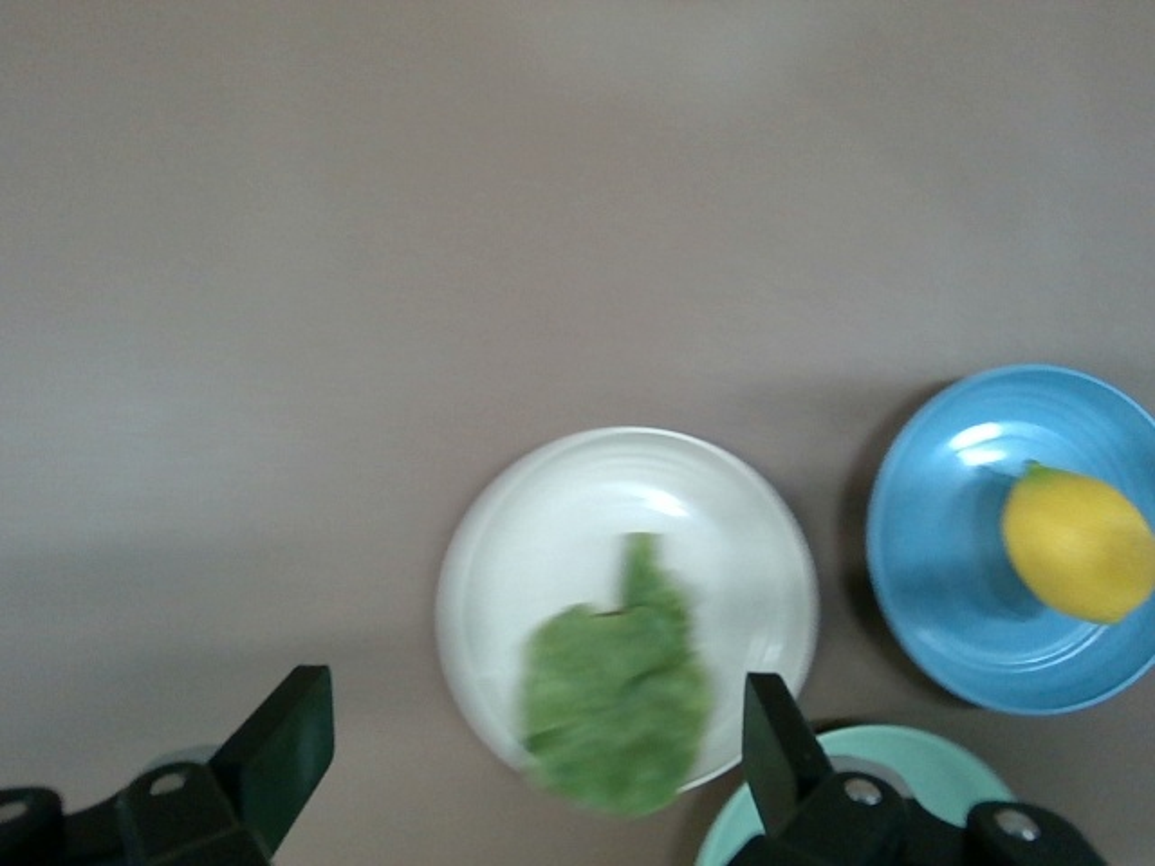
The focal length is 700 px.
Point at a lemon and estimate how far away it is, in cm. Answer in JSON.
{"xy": [1080, 545], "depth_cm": 33.6}
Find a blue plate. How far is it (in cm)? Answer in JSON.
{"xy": [957, 605], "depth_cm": 40.0}
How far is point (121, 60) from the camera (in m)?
0.38
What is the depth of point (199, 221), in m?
0.38
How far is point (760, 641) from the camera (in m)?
0.39
